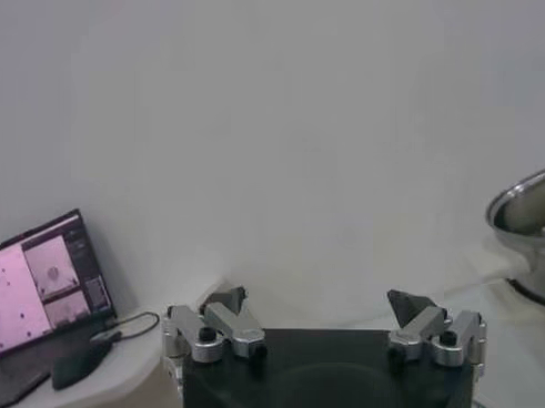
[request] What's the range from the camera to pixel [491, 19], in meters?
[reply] That's 0.608 meters.
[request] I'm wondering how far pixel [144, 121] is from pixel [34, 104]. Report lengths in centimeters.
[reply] Roughly 28.4 centimeters.
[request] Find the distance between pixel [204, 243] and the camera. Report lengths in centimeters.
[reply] Somewhere near 82.1 centimeters.
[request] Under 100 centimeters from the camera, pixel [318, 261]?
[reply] Yes.
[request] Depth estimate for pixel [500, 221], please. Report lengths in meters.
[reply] I'd estimate 0.427 meters.
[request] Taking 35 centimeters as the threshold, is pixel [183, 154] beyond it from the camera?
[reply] Yes.
